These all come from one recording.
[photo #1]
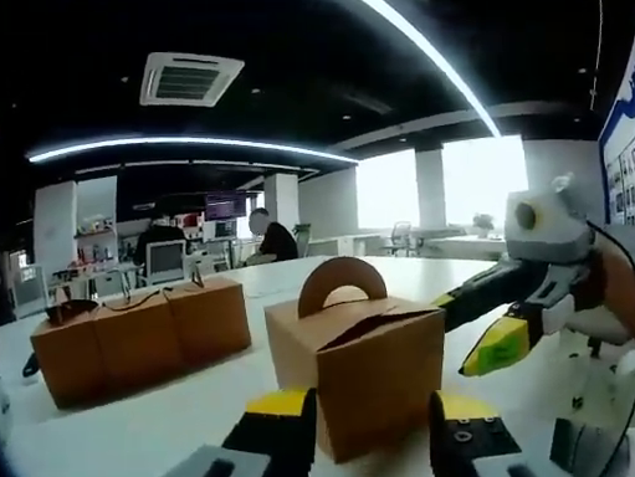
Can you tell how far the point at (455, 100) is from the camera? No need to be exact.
10 ft
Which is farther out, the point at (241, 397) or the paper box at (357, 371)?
the point at (241, 397)
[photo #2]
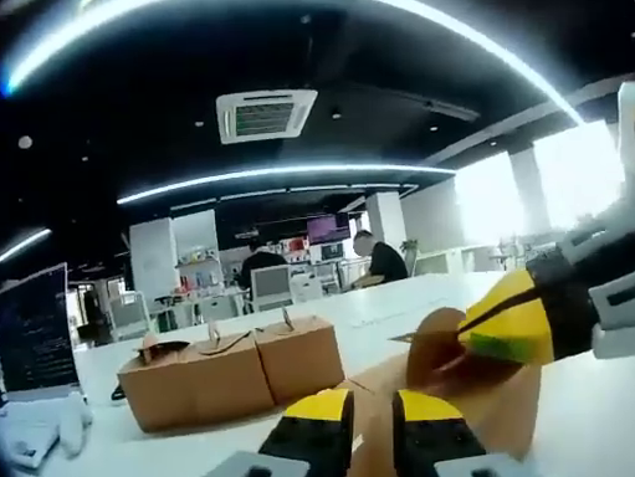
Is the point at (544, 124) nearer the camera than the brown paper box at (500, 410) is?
nope
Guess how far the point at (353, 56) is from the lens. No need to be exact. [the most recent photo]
7 ft
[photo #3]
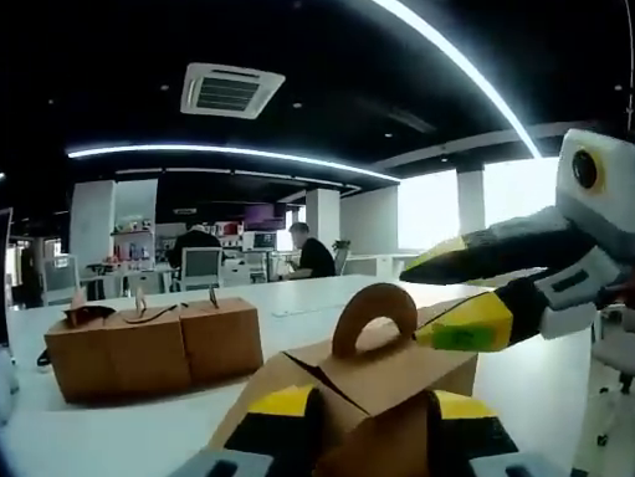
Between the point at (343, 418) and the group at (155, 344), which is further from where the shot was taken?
the group at (155, 344)
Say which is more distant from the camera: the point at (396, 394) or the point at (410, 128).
the point at (410, 128)
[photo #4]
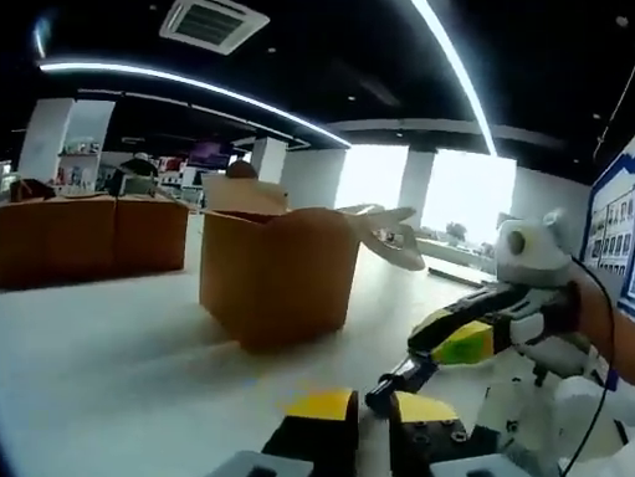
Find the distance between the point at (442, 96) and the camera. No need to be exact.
10 ft
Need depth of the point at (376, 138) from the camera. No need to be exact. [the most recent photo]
16 ft
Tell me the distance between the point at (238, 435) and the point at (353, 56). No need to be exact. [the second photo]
9 ft
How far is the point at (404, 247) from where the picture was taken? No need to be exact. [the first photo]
15 ft
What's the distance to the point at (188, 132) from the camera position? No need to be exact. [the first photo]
12 ft
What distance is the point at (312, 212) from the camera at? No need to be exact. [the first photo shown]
20 ft
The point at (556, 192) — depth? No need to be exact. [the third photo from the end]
9 ft
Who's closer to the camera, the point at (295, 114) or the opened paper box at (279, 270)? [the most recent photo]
the opened paper box at (279, 270)
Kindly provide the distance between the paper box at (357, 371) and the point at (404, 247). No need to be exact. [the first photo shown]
16 ft
